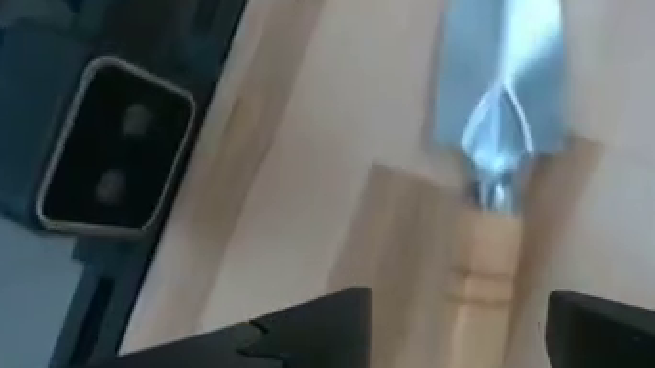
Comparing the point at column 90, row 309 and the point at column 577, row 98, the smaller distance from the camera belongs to the point at column 577, row 98.
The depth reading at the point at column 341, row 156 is 7.4 inches.
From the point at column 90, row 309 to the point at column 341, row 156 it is 3.8 inches.
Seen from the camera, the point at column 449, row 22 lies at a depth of 6.9 inches.
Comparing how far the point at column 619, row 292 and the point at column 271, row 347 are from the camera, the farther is the point at column 619, row 292.
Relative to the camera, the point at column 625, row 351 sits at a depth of 3.0 inches.
